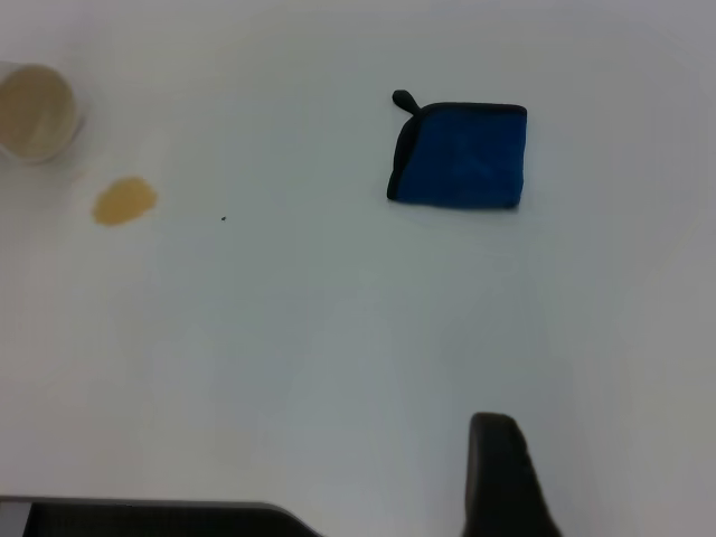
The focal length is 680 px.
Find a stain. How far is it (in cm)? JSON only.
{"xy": [124, 201], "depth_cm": 61.7}
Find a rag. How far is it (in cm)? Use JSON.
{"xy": [461, 157], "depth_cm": 59.5}
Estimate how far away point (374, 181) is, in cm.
61.0
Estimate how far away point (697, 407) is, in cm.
48.2
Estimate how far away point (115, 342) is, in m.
0.540
